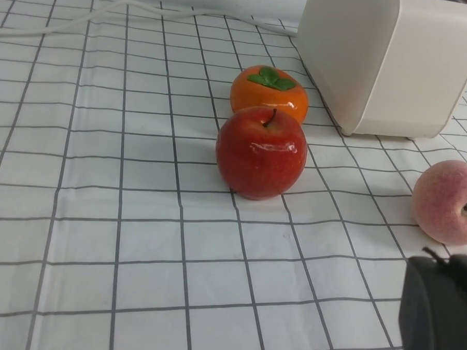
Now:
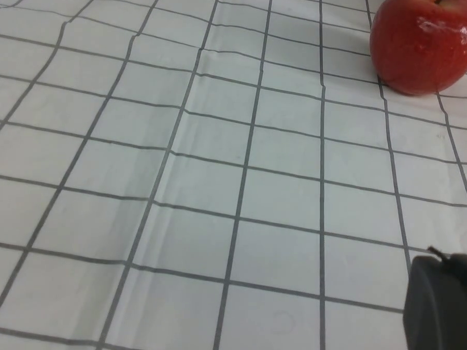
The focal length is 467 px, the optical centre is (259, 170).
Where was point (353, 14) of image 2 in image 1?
[202, 122]
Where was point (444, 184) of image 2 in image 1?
[292, 283]
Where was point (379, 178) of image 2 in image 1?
[238, 291]
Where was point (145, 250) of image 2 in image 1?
out of view
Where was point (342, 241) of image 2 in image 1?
out of view
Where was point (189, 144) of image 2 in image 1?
[55, 299]
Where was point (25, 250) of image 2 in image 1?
out of view
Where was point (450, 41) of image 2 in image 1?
[279, 160]
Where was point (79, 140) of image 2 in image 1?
out of view
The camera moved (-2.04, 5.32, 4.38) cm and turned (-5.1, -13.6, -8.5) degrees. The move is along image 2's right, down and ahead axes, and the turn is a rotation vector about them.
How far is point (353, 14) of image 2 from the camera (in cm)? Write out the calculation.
In image 1: (202, 122)
Lens distortion: small
Without the rotation = (202, 122) rotated by (5.1, 13.6, 8.5) degrees = (324, 80)
Disparity in y = 80 - 14 = 66 px
Pixels from centre = 80 - 170 = -90 px
Depth = (focal length × move down - pixels from centre × move ahead) / disparity = (467 × 5.32 - (-90) × 4.38) / 66 = (2484.44 - (-394.2)) / 66 = 2878.64 / 66 = 43.6 cm
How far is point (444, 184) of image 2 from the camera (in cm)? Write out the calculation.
In image 1: (292, 283)
Lens distortion: small
Without the rotation = (292, 283) rotated by (5.1, 13.6, 8.5) degrees = (391, 256)
Disparity in y = 256 - 184 = 72 px
Pixels from centre = 256 - 170 = 86 px
Depth = (focal length × move down - pixels from centre × move ahead) / disparity = (467 × 5.32 - 86 × 4.38) / 72 = (2484.44 - 376.68) / 72 = 2107.76 / 72 = 29.3 cm
